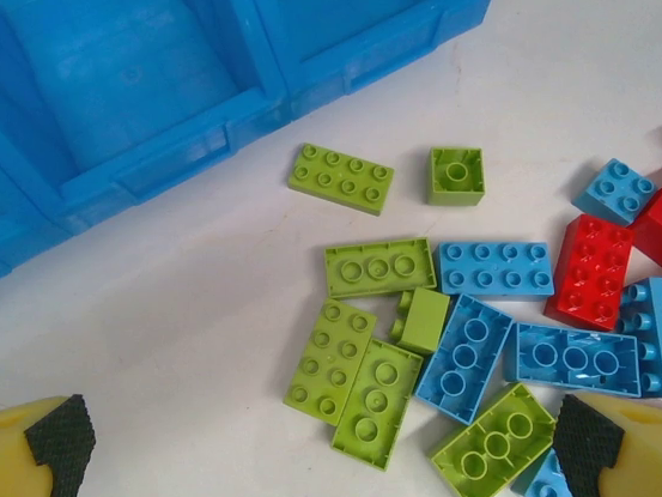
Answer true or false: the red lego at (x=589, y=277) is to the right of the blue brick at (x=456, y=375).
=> true
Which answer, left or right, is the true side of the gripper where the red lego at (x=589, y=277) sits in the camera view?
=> right
